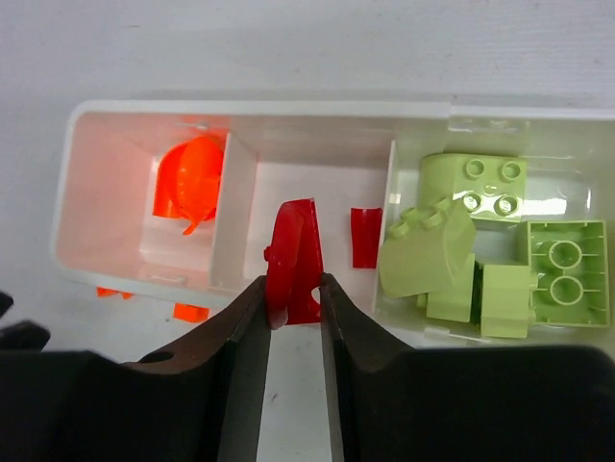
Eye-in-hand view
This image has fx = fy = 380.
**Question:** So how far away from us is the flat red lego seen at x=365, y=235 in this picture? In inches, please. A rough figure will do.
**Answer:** 8 in.

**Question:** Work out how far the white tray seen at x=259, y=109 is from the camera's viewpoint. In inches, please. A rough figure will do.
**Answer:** 7 in.

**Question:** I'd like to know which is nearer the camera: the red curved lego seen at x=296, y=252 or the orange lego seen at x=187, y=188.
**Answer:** The red curved lego.

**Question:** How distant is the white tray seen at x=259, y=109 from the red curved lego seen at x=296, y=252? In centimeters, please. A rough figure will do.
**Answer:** 8 cm.

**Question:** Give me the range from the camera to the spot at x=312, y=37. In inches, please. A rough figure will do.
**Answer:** 9 in.

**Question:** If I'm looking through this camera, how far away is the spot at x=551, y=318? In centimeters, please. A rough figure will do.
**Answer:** 17 cm.

